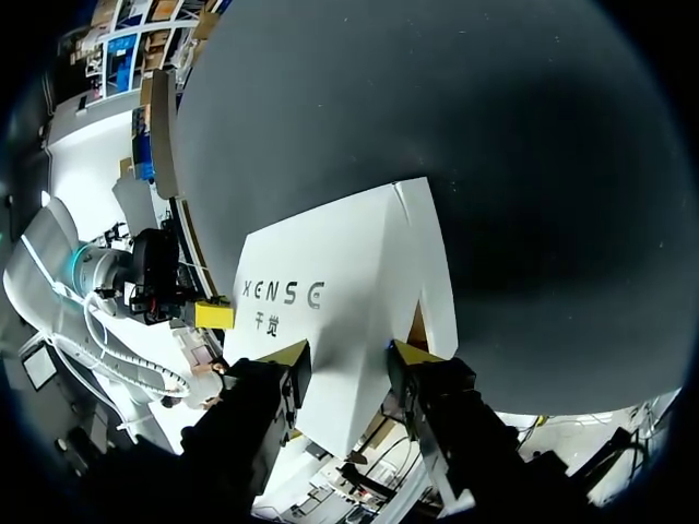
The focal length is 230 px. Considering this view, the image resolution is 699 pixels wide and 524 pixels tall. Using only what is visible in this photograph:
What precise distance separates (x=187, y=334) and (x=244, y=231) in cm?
318.5

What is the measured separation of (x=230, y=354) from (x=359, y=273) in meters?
0.202

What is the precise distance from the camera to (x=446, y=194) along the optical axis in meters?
0.136

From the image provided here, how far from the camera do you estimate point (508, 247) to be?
0.394 feet

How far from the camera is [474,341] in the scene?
15.7 cm

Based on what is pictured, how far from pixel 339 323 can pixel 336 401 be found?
4.4cm

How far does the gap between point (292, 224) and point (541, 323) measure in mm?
206

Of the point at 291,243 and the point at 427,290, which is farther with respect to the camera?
the point at 291,243

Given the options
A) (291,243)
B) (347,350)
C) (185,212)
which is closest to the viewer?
(347,350)

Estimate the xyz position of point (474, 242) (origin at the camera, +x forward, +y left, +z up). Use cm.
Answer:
(13.5, -7.9, 1.3)

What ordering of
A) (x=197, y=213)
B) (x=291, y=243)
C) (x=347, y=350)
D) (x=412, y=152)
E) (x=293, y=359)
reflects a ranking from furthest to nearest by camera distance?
(x=197, y=213) → (x=291, y=243) → (x=412, y=152) → (x=347, y=350) → (x=293, y=359)

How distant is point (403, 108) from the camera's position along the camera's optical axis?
0.420 ft

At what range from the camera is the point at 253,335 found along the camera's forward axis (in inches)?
7.38

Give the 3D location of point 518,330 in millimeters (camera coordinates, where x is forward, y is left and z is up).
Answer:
(130, -120, -49)

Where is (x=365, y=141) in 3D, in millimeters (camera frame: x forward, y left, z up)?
(156, -10, 91)

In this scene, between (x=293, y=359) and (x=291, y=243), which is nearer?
(x=293, y=359)

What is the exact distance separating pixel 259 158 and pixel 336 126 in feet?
0.429

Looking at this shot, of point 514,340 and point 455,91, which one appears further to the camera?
point 514,340

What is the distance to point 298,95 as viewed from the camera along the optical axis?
0.175 meters

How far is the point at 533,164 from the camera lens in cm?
9.2

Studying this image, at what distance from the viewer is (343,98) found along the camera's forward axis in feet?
0.494

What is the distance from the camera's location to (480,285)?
0.141 meters

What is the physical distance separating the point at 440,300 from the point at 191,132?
62.2cm
